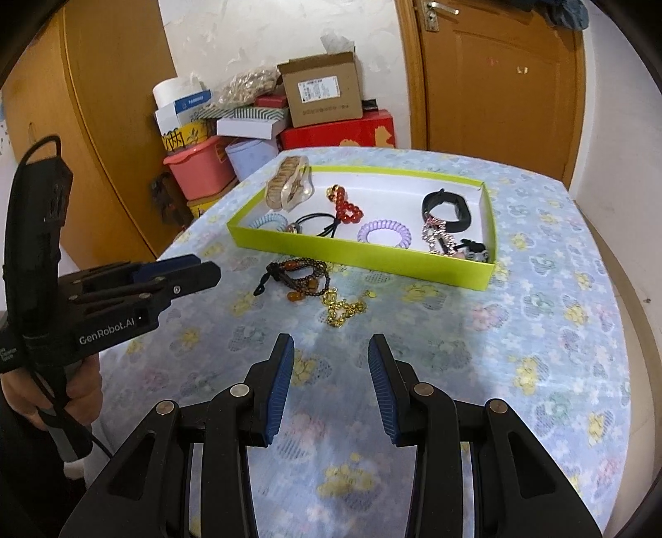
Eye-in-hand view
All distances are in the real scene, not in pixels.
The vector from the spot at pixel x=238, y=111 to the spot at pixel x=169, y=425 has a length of 89.3 cm.
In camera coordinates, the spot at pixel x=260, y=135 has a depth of 70.5 cm.
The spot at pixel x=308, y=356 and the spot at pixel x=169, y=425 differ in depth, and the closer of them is the spot at pixel x=169, y=425.
